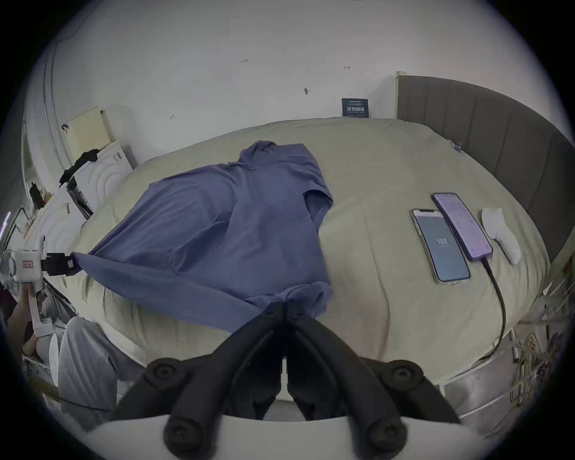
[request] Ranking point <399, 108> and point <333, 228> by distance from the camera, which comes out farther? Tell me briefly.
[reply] Of the pair point <399, 108> and point <333, 228>, the one farther out is point <399, 108>.
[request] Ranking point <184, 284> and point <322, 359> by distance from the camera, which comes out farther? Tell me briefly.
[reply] Of the pair point <184, 284> and point <322, 359>, the one farther out is point <184, 284>.
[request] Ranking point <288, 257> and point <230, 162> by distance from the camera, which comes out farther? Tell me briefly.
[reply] Of the pair point <288, 257> and point <230, 162>, the one farther out is point <230, 162>.
